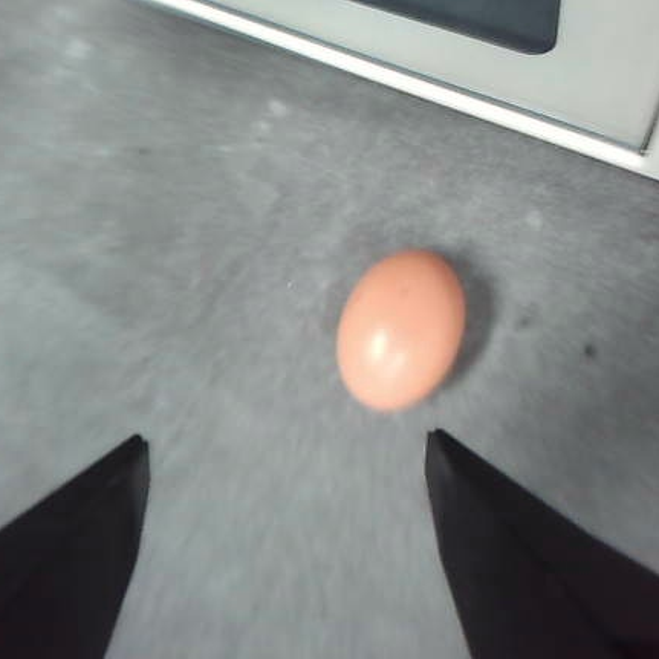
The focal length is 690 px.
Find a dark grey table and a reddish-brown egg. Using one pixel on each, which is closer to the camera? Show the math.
Dark grey table: pixel (16, 231), depth ≈ 33.6 cm
Reddish-brown egg: pixel (399, 329), depth ≈ 23.6 cm
Comparison: 23.6 < 33.6
Closer to the camera: reddish-brown egg
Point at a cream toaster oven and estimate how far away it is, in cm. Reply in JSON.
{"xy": [618, 54], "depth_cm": 19.4}
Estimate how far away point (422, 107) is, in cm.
29.7
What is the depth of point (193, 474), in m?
0.275
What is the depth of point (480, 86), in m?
0.249
